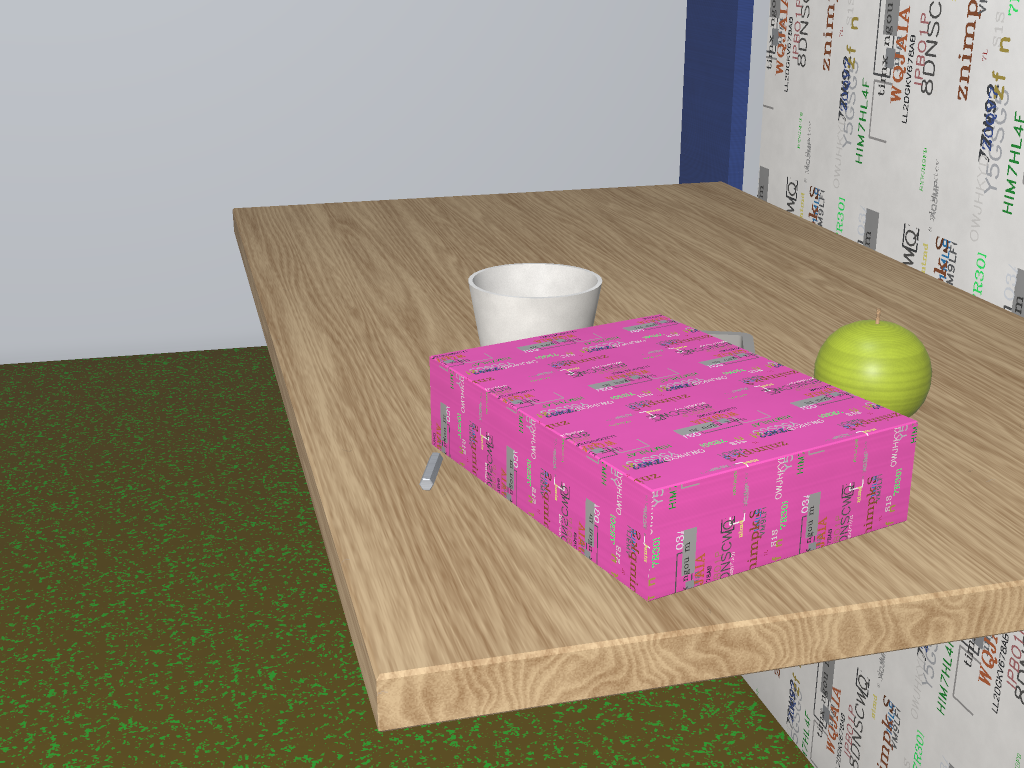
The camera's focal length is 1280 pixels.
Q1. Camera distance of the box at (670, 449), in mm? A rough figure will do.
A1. 645 mm

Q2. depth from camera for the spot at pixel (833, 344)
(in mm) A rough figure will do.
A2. 816 mm

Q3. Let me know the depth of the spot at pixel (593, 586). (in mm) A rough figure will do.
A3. 634 mm

